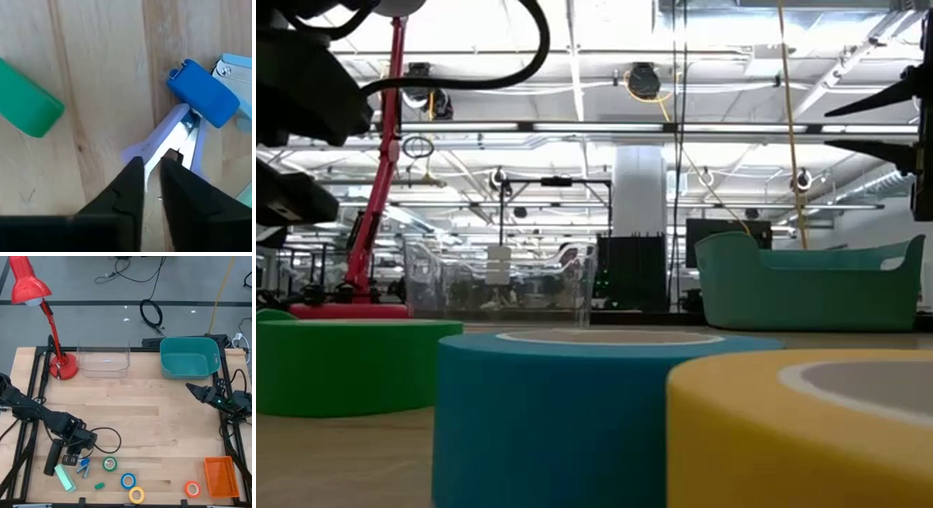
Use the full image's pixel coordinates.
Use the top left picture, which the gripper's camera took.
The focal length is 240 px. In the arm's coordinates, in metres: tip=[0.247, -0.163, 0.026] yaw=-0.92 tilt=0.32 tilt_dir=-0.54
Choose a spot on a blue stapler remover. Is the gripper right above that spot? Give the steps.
Blue stapler remover: pixel (245, 76)
Spot straight below the gripper: (130, 144)
Offset right in the image: about 0.061 m
Offset up in the image: about 0.039 m
Image right, in the arm's axes = (cos(yaw), sin(yaw)) = (cos(-0.92), sin(-0.92)) = (0.606, -0.796)
Image up, in the arm's axes = (-sin(yaw), cos(yaw)) = (0.796, 0.606)
Move = offset right * image right + offset up * image up = 0.061 * (0.606, -0.796) + 0.039 * (0.796, 0.606) = (0.068, -0.025) m
Goal = tip + move = (0.247, -0.163) + (0.068, -0.025) = (0.315, -0.188) m
Distance to move = sqrt(0.068^2 + (-0.025)^2) = 0.072 m
Lined up (within 0.02 m)? 0.072 >= 0.02, so no
